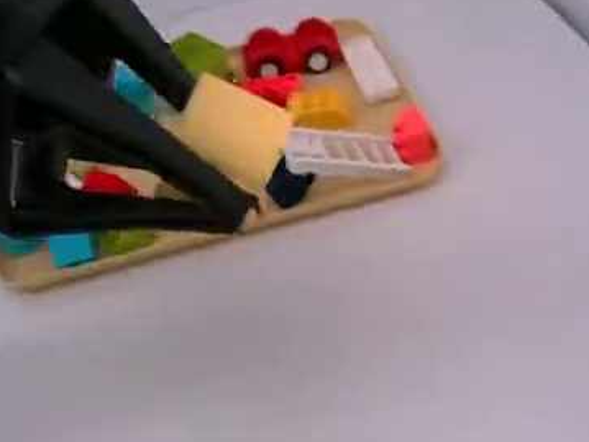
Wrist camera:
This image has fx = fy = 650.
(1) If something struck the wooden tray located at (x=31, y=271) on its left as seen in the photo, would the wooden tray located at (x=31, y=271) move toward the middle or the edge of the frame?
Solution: The middle
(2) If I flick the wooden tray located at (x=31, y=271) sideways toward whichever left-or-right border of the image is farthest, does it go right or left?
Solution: Right
